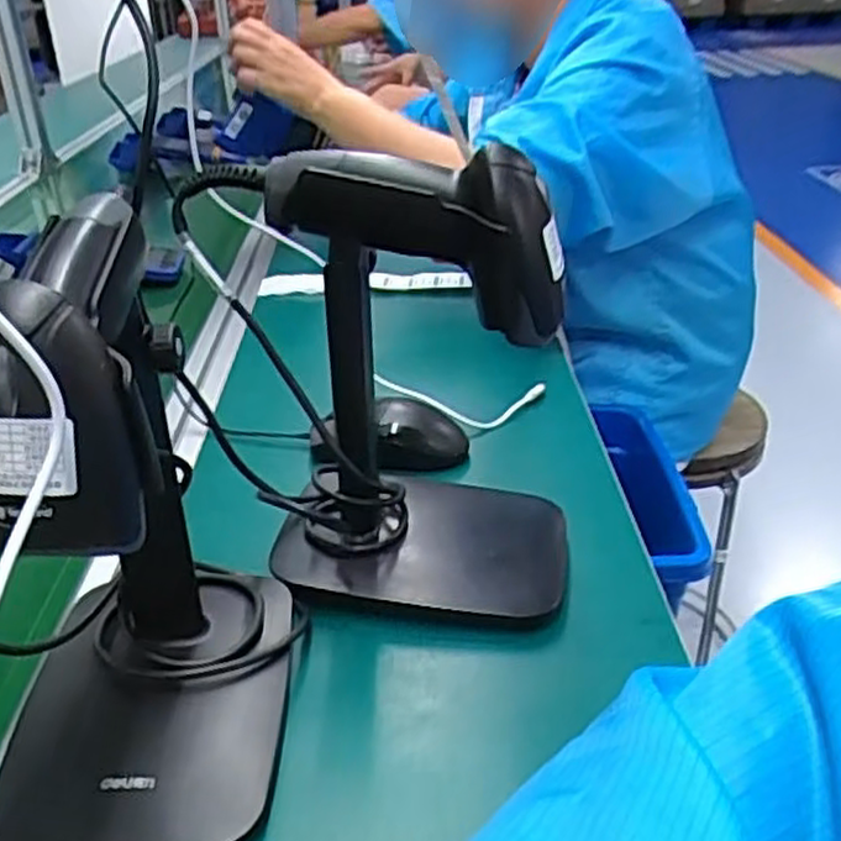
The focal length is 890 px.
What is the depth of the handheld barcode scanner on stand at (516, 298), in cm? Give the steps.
Endpoints: (414, 164), (420, 614)
Physical span ≈ 24.5 cm
Apparent span = √((420 − 414)² + (614 − 164)²) = 450 px
Depth = focal length × physical span / apparent span = 890 × 24.5 / 450 = 48.5 cm
